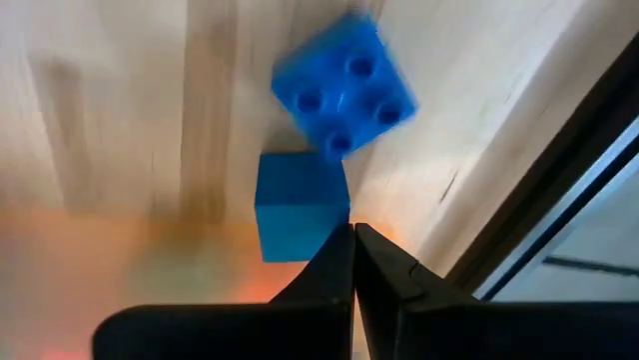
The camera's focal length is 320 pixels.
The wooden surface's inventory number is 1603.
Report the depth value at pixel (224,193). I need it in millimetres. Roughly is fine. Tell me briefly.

Depth: 132 millimeters.

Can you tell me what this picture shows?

A slightly blurry close-up shows a black gripper near two blue blocks, one plain and one studded, on a light wooden surface.

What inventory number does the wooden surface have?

It's number 1603.

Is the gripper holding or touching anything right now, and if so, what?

The black gripper's tips are right at the lower edge of a plain blue block, but it's unclear whether they are touching it.

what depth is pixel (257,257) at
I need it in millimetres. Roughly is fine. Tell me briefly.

Depth: 156 millimeters.

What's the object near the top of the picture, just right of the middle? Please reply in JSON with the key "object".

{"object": "blue studded toy brick"}

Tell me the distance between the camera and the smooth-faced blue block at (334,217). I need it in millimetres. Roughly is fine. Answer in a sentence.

The smooth-faced blue block at (334,217) sits about 101 millimeters away.

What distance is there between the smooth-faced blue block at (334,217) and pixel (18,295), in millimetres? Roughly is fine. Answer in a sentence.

It's about 169 millimeters.

